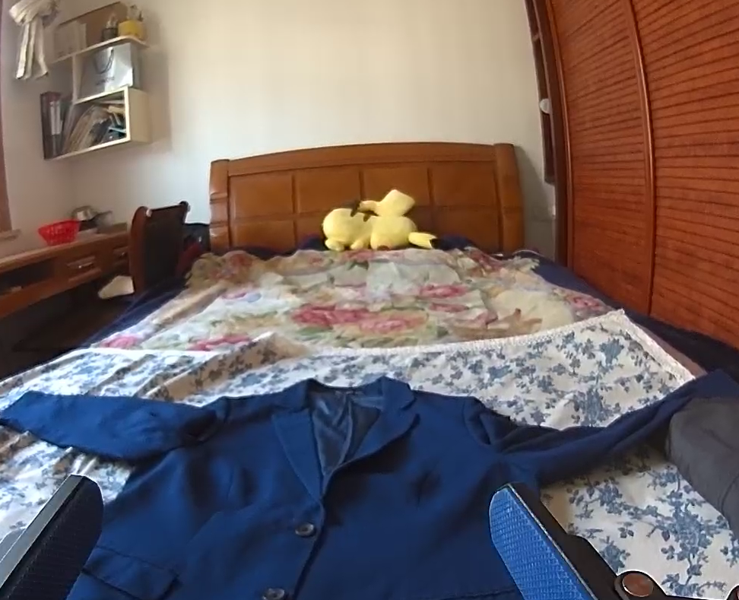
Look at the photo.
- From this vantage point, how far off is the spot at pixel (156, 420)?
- 0.58 m.
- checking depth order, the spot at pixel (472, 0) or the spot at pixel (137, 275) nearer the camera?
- The spot at pixel (137, 275).
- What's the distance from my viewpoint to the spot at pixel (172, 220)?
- 1.69 m.
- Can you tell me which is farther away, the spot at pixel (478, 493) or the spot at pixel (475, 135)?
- The spot at pixel (475, 135).
